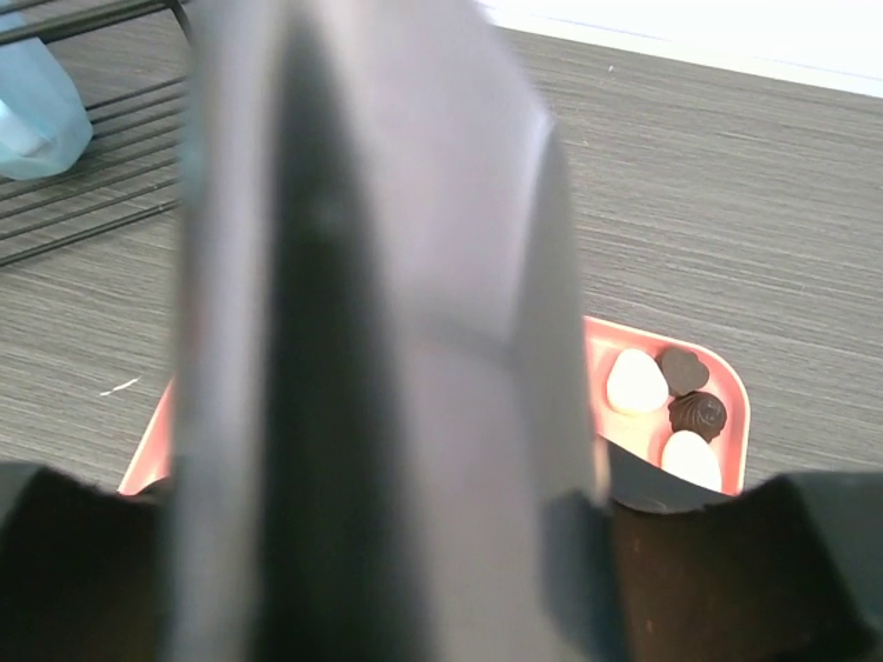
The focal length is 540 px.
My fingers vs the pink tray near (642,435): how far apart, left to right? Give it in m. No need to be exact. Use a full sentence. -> Compared with the fingertips, the pink tray near (642,435) sits off to the side by 0.11 m right.
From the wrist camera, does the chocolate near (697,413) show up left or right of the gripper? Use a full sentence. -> With respect to the fingers, the chocolate near (697,413) is located on the right.
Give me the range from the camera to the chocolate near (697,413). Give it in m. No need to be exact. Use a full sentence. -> The camera is separated from the chocolate near (697,413) by 0.28 m.
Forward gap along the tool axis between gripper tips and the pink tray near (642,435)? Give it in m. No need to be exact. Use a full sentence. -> Along where the gripper points, the separation between its tips and the pink tray near (642,435) is 0.06 m.
